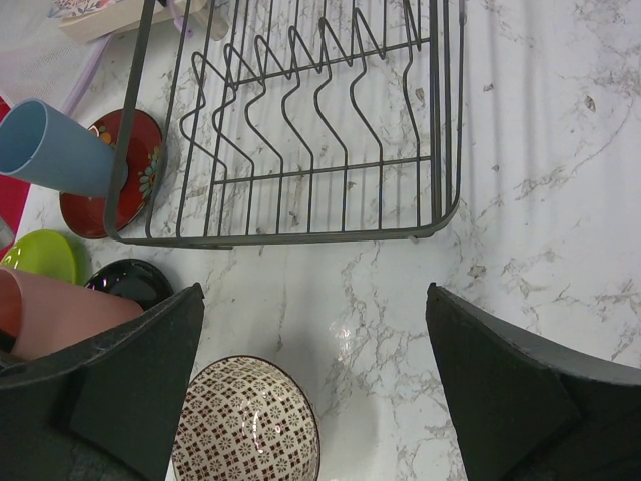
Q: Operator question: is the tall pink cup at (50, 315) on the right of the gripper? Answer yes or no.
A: No.
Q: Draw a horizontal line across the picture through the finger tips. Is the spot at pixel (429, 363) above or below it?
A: Below.
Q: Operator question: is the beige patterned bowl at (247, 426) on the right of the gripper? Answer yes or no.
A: No.
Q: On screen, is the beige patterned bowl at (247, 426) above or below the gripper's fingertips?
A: Below.
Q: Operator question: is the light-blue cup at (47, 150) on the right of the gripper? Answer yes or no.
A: No.
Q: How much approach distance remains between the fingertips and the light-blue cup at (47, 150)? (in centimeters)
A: 21.1 centimeters.
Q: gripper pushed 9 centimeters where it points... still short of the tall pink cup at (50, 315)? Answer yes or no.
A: No.
